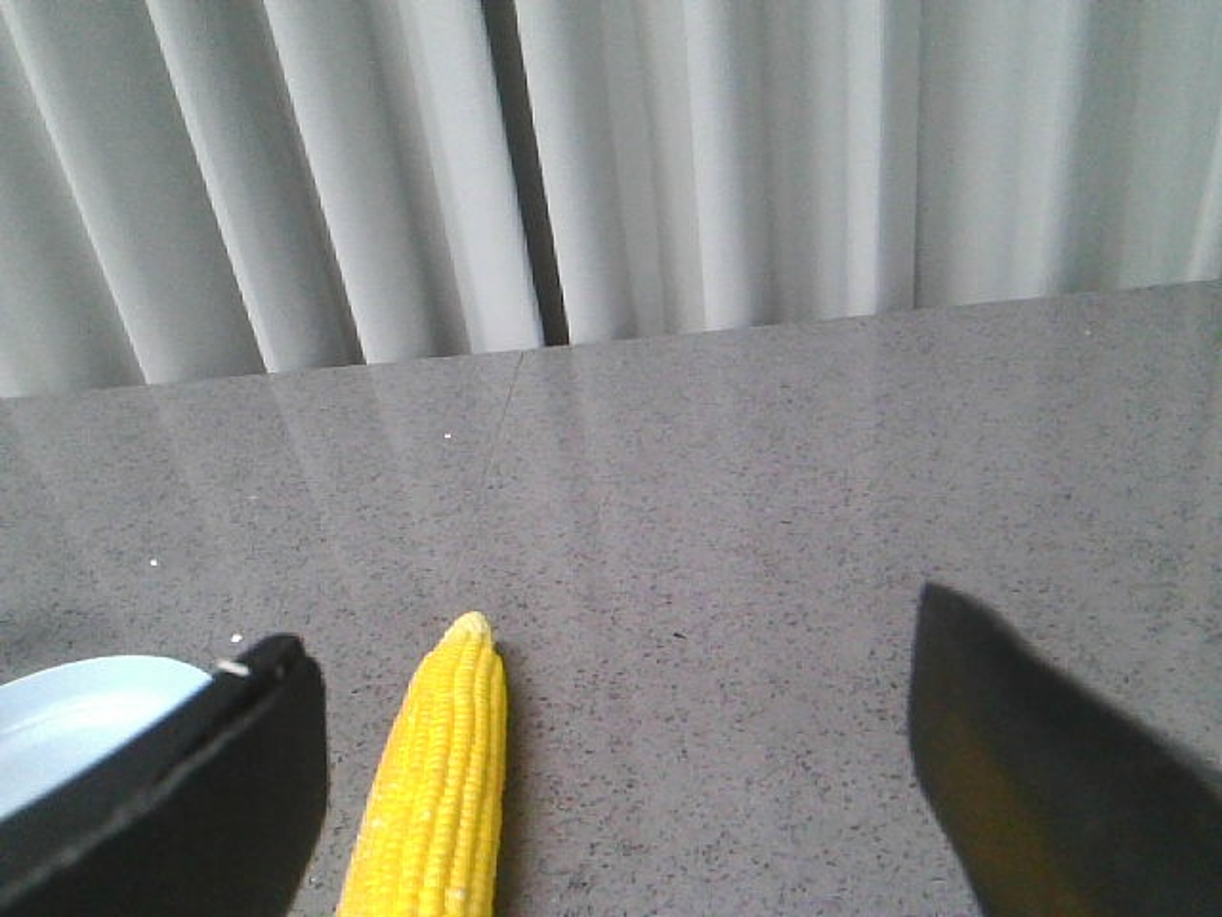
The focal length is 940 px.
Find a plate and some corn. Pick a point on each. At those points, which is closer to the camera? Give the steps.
Plate: pixel (65, 715), depth ≈ 45.2 cm
Corn: pixel (430, 830), depth ≈ 32.0 cm
Comparison: 32.0 < 45.2
Closer: corn
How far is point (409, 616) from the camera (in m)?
0.49
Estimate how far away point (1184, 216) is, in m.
0.71
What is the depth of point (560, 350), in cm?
76.6
